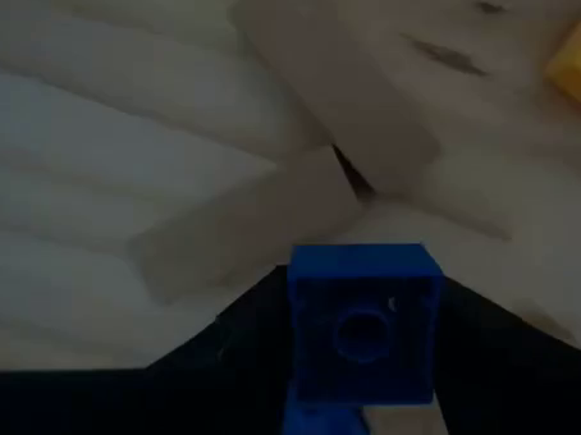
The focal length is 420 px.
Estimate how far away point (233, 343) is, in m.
0.065
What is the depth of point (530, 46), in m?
0.135
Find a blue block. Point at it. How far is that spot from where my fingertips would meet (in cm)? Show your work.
Where the fingertips would meet: at (360, 282), depth ~ 10.9 cm
Blue block: at (364, 287), depth ~ 8.7 cm
Forward = object depth - fingertip depth = 8.7 - 10.9 = -2.2 cm
Right of the fingertips ~ -0.1 cm
Down from the fingertips ~ -0.3 cm
Distance = sqrt(forward**2 + right**2 + down**2) = sqrt((-2.2)**2 + (-0.1)**2 + (-0.3)**2) = 2.2 cm
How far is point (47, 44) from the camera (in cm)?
14.1
